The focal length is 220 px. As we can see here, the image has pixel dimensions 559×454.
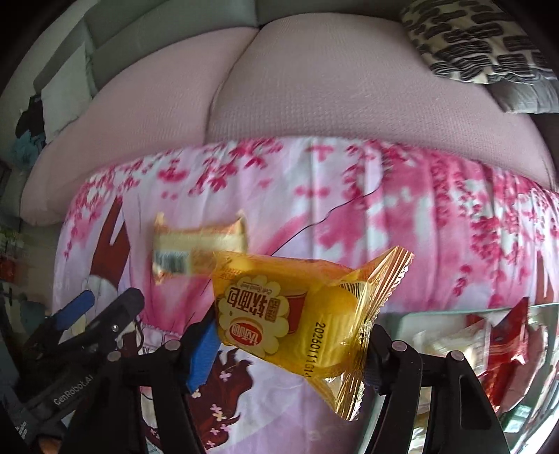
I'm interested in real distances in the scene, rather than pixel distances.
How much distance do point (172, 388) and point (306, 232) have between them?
0.520 ft

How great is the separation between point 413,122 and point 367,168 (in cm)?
11.0

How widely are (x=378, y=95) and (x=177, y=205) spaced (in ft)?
0.932

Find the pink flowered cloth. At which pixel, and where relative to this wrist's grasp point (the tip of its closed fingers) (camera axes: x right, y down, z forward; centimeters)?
(403, 241), offset (10.6, -4.0, 4.2)

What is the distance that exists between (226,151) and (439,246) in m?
0.247

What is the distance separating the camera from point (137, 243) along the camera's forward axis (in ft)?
0.676

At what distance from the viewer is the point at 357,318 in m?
0.073

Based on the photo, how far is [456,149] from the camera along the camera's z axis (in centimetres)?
18.9

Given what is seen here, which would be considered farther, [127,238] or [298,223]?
[127,238]

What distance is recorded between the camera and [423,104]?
7.75 inches

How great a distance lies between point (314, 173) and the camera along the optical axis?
201 millimetres

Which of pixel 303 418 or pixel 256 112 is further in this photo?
pixel 256 112

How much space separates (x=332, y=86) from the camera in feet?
0.733

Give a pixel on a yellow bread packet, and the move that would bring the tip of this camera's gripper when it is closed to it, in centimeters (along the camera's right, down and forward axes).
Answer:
(297, 314), offset (0.4, -1.2, -5.6)

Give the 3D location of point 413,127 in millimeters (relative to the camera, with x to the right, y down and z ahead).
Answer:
(161, -146, 200)

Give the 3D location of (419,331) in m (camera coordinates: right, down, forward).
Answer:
(0.101, 0.063, 0.127)

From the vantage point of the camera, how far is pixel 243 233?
0.594 ft

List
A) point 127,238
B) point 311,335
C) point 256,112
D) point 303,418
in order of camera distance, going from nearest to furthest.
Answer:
point 311,335
point 303,418
point 127,238
point 256,112

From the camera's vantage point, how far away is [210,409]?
0.160 m

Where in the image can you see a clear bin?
[538, 314]
